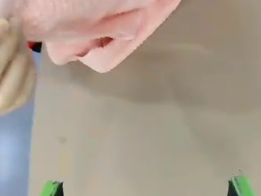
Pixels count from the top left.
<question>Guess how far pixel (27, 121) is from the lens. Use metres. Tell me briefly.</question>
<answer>The distance from the camera to pixel (27, 121) is 1.926 m.</answer>
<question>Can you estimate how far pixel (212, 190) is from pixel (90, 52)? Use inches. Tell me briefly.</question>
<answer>Between pixel (90, 52) and pixel (212, 190), the distance is 14.8 in.</answer>
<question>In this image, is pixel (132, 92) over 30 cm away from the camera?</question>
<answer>Yes.</answer>
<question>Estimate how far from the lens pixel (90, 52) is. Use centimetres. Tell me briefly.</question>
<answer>From where the picture was taken, pixel (90, 52) is about 62.2 cm away.</answer>
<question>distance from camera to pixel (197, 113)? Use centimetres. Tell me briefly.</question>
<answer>The depth of pixel (197, 113) is 52.5 cm.</answer>
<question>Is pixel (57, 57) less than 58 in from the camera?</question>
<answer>Yes.</answer>
